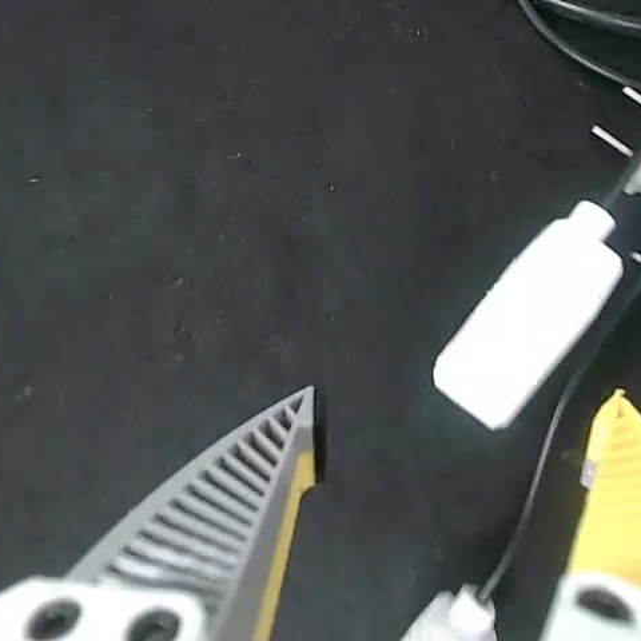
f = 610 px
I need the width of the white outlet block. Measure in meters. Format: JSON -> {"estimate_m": 0.021}
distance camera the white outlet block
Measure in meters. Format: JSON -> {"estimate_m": 0.132}
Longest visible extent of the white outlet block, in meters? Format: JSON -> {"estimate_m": 0.054}
